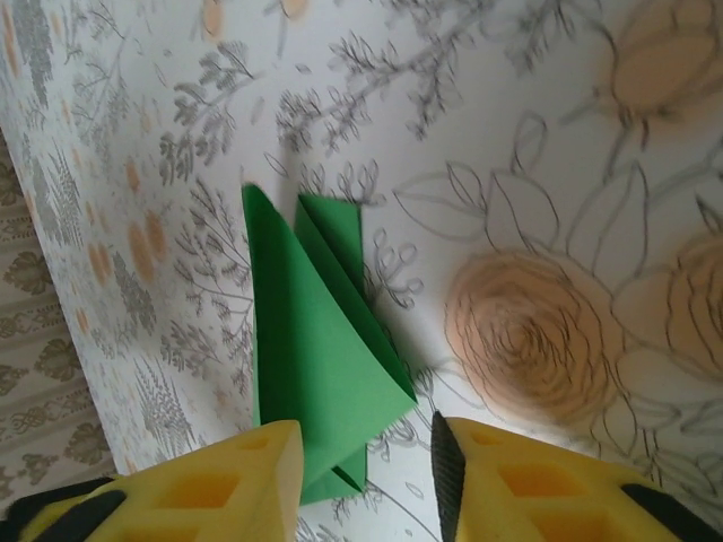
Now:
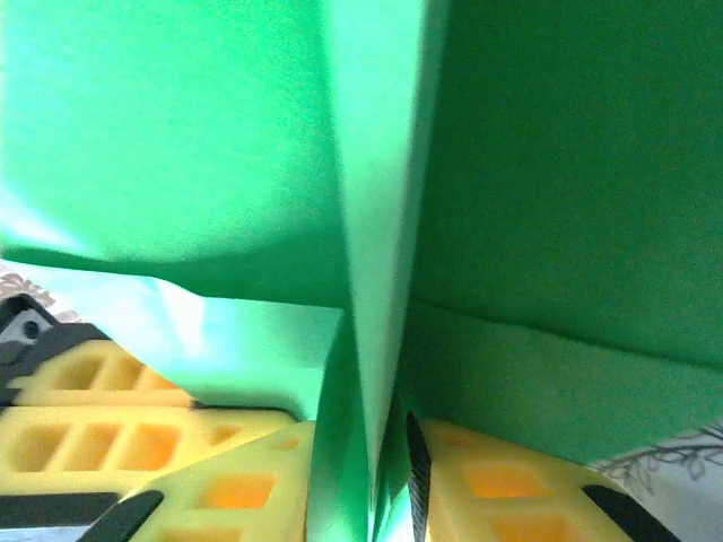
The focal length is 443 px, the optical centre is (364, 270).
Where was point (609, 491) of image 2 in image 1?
on the gripper
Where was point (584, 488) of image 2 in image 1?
on the gripper
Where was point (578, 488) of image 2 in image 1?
on the gripper
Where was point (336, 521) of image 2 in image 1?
out of view
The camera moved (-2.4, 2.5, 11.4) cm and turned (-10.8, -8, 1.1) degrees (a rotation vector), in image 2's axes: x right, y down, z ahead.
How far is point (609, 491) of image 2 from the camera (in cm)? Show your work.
Match in image 1: it moves with the camera, so can't triangulate
Estimated depth: about 6.1 cm
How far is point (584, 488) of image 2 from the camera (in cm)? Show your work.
Match in image 1: it moves with the camera, so can't triangulate
Estimated depth: about 6.2 cm
